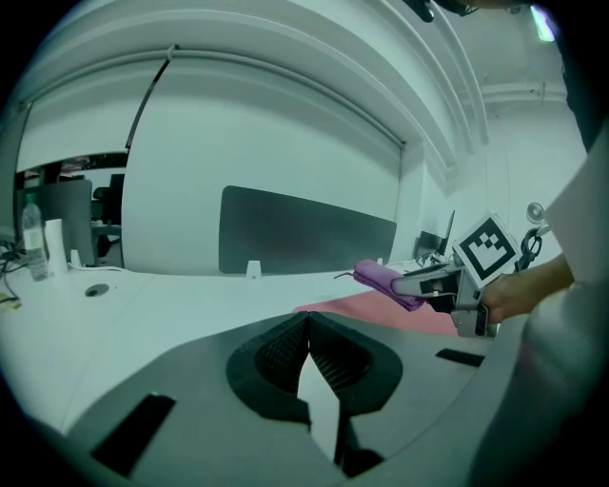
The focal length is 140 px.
The distance from the camera to pixel (411, 281) is 0.184 m.
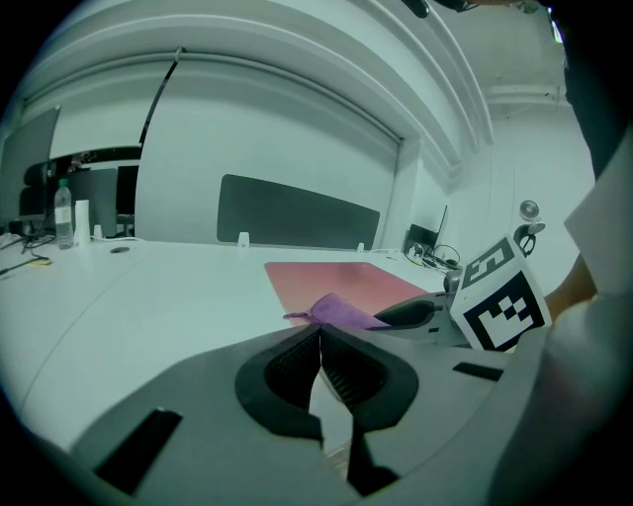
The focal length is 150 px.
The distance from the camera to pixel (388, 242) is 1.231 m.
